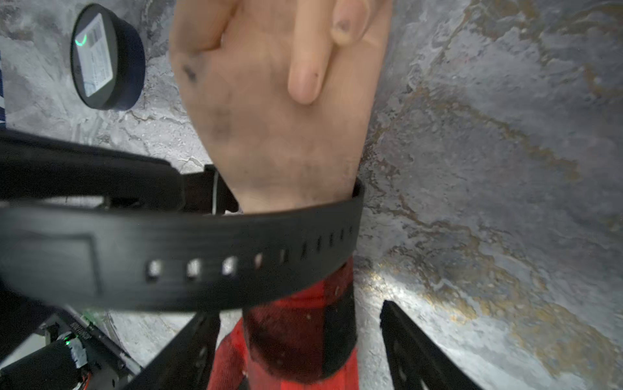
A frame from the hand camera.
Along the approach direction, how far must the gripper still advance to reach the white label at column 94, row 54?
16.1 centimetres.

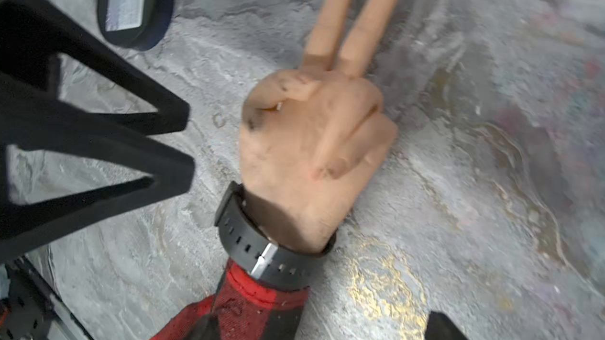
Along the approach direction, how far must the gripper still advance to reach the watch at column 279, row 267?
6.7 centimetres.

